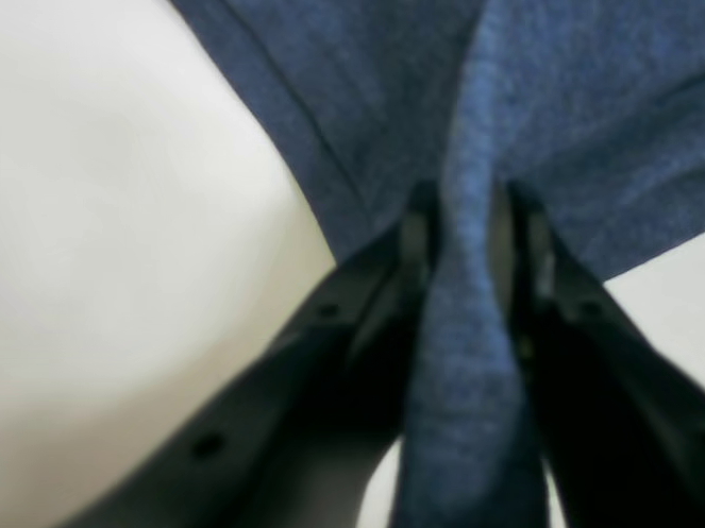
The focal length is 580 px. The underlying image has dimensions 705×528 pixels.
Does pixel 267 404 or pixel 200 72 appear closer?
pixel 267 404

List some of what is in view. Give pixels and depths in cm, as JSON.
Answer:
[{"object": "T-shirt", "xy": [681, 22], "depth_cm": 12.5}]

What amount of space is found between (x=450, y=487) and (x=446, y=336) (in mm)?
22

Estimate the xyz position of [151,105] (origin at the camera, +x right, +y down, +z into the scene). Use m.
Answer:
(-0.071, -0.058, 0.227)

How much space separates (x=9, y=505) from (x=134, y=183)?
0.575ft

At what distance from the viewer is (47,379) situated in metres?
0.277

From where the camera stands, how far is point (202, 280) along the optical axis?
229mm

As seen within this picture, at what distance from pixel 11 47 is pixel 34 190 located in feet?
0.185

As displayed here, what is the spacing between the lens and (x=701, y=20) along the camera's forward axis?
0.124 meters

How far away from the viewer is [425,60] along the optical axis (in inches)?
6.41

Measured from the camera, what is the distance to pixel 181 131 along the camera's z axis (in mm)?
222

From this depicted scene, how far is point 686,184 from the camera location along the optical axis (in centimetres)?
13.3

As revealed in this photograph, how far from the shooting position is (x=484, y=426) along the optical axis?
3.26 inches

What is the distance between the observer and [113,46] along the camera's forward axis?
0.757 ft

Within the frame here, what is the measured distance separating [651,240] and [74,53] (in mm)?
218

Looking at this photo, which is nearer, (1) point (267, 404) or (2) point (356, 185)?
(1) point (267, 404)

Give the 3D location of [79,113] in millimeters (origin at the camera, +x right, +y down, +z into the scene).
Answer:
(-101, -58, 243)

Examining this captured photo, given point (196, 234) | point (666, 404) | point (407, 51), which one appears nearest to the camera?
point (666, 404)
